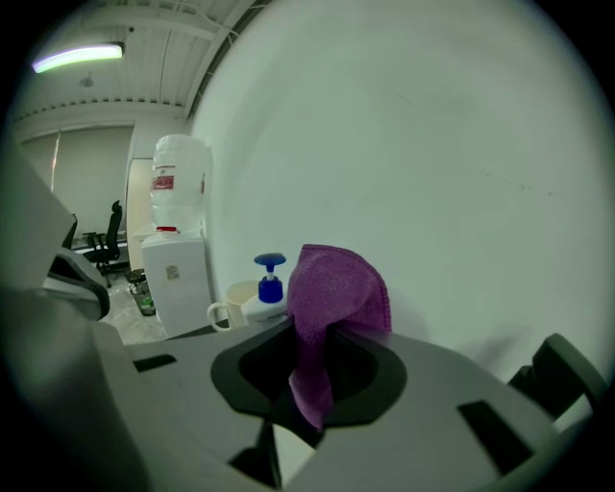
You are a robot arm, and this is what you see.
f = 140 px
Q: camera to the cloth distance pls
Answer in centimetres. Number only.
A: 9.6
